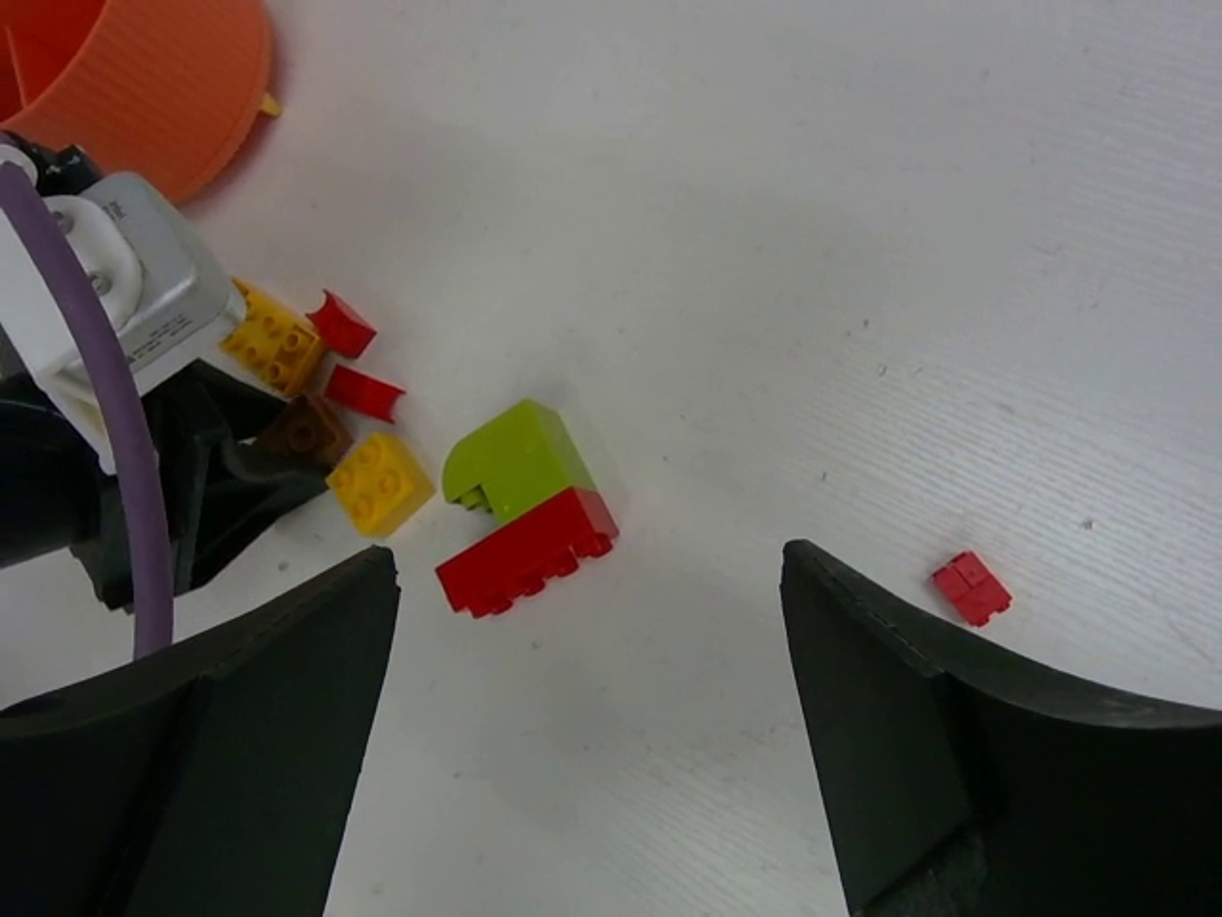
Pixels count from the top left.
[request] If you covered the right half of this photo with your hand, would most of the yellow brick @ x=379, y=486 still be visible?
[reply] yes
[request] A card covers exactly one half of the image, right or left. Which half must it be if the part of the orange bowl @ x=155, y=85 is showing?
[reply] right
